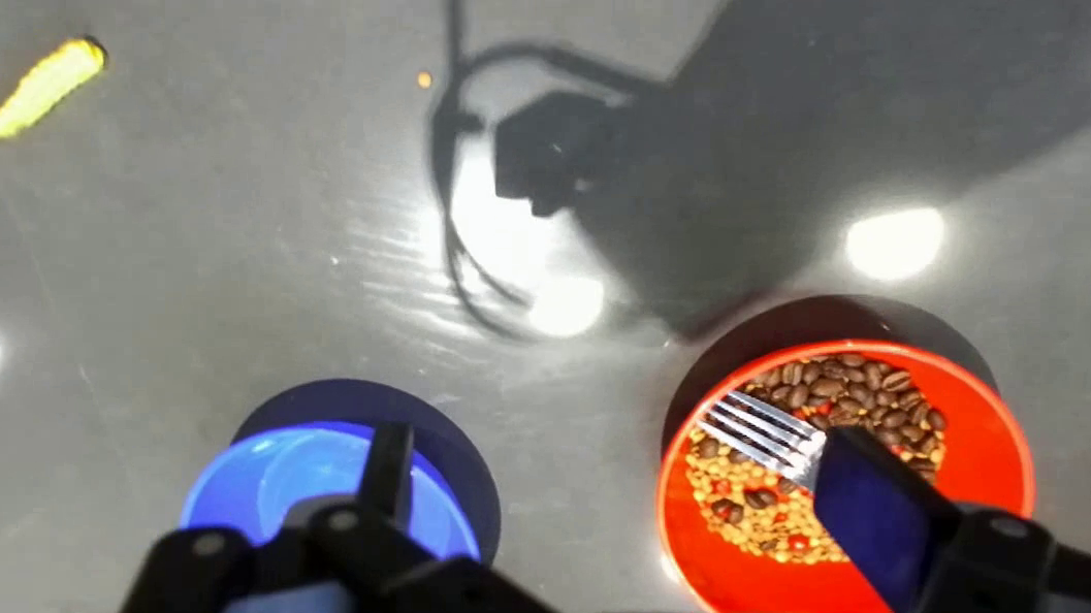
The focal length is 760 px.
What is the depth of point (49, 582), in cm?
42.7
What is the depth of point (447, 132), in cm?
31.0
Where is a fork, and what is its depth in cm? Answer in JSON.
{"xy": [747, 424], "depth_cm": 33.1}
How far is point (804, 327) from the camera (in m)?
0.317
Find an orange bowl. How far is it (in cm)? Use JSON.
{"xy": [742, 584], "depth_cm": 34.2}
